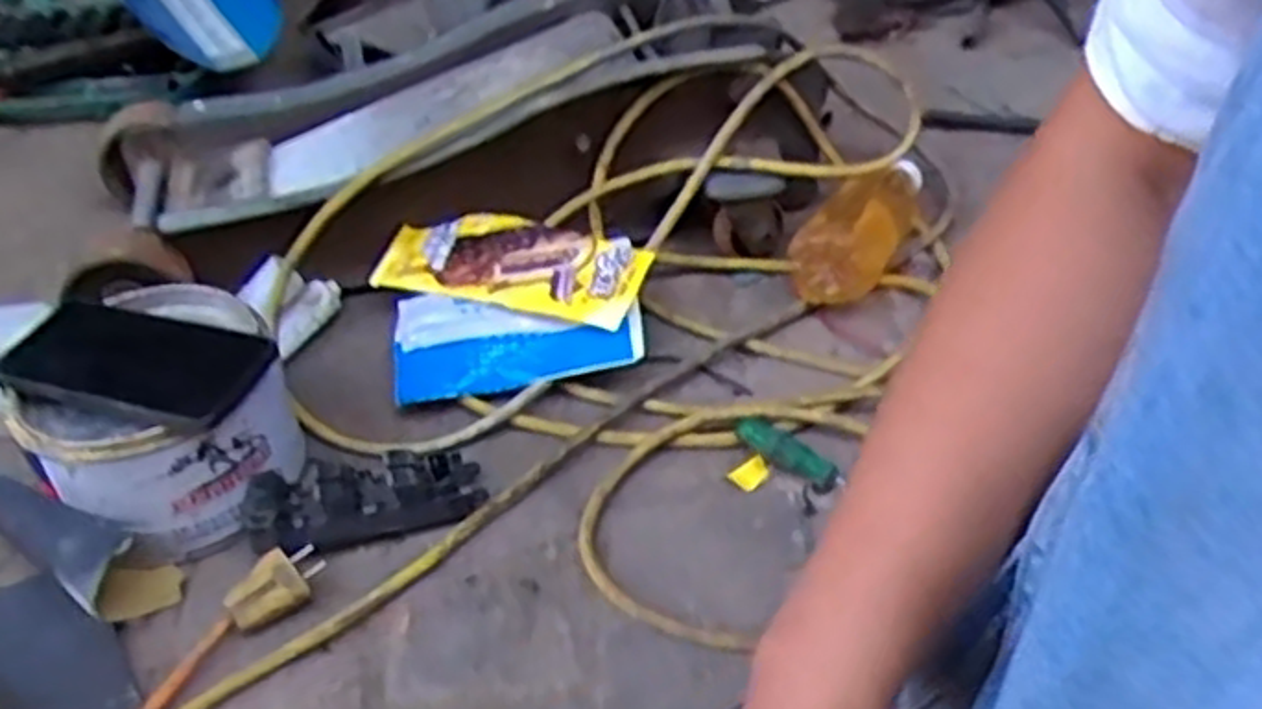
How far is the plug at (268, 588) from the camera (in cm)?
62.2
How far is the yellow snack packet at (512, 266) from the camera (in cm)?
78.7
